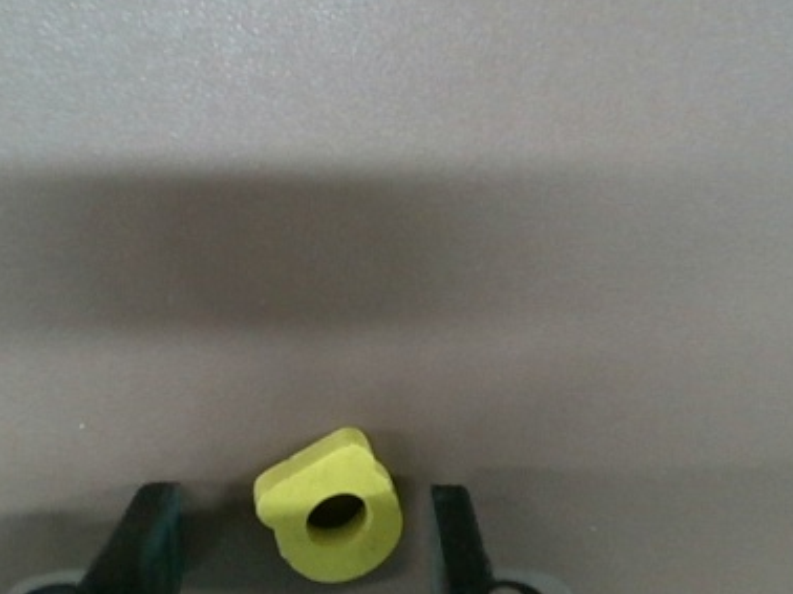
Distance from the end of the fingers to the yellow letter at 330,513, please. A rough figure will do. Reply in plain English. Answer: The yellow letter at 330,513 sits 1 cm from the gripper's fingertips.
